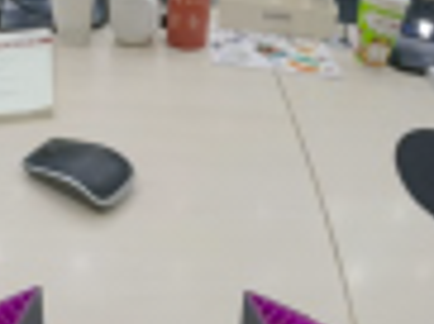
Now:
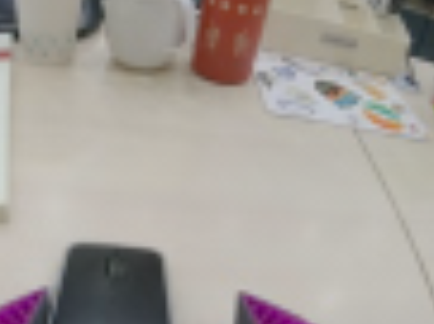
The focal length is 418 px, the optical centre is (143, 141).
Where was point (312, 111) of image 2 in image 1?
[245, 63]
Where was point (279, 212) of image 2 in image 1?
[204, 110]
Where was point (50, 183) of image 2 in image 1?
[76, 101]
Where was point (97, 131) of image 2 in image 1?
[104, 77]
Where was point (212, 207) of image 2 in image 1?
[164, 108]
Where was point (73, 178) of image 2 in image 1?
[89, 98]
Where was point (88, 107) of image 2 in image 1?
[99, 66]
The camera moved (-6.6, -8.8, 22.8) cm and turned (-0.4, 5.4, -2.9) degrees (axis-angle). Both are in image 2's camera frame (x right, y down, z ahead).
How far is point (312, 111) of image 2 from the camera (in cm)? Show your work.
Same point in image 1: (245, 63)
Lens distortion: too large to triangulate
Depth by eye ≈ 39.0 cm
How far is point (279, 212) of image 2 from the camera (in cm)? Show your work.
Same point in image 1: (204, 110)
Lens distortion: too large to triangulate
Depth by eye ≈ 27.7 cm
